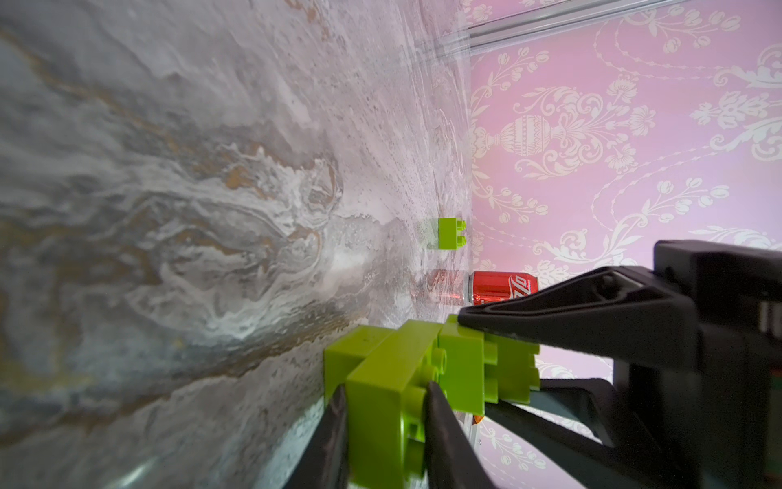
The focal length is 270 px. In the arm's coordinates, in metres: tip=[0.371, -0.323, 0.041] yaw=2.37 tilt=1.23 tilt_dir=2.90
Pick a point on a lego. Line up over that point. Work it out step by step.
Lego: at (389, 360)
Where the gripper would land: (318, 379)
Error right in the picture ≈ 0.002 m
Error up in the picture ≈ 0.011 m
Picture right, in the arm's axes = (cos(yaw), sin(yaw)) = (cos(2.37), sin(2.37)) = (-0.717, 0.697)
Picture up, in the arm's axes = (-sin(yaw), cos(yaw)) = (-0.697, -0.717)
Move = error right * picture right + error up * picture up = 0.002 * (-0.717, 0.697) + 0.011 * (-0.697, -0.717) = (-0.009, -0.006) m
Goal = tip + move = (0.371, -0.323) + (-0.009, -0.006) = (0.362, -0.329) m
Distance to move = sqrt((-0.009)^2 + (-0.006)^2) = 0.011 m
Already lined up (within 0.02 m)? 0.011 < 0.02, so yes
